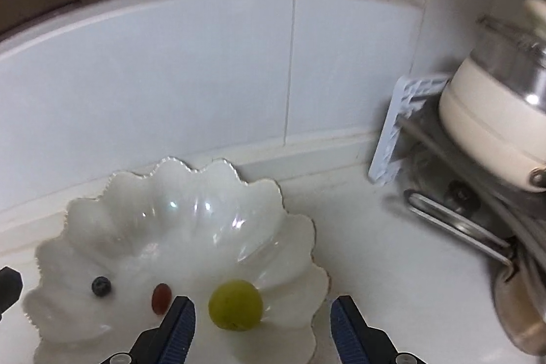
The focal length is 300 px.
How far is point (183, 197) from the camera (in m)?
0.335
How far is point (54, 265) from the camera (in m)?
0.256
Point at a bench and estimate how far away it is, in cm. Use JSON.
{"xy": [381, 237], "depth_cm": 35.6}
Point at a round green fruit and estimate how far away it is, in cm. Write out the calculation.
Position in the image: (235, 305)
Endpoints: (208, 305), (263, 305)
Apparent size = 263 − 208 = 55 px
Actual size ≈ 4.8 cm
Distance = focal length × actual size / apparent size = 300 × 4.8 / 55 = 26.2 cm
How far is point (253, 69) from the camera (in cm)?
29.2
